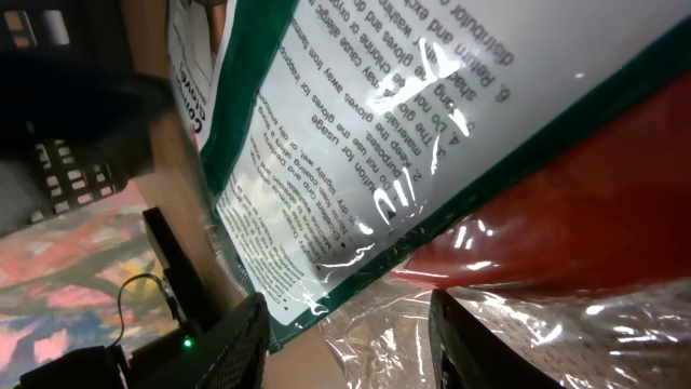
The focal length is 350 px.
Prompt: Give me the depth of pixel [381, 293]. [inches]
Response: 5

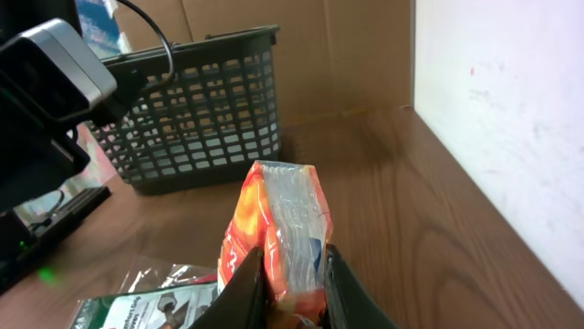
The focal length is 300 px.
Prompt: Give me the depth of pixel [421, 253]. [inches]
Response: 15

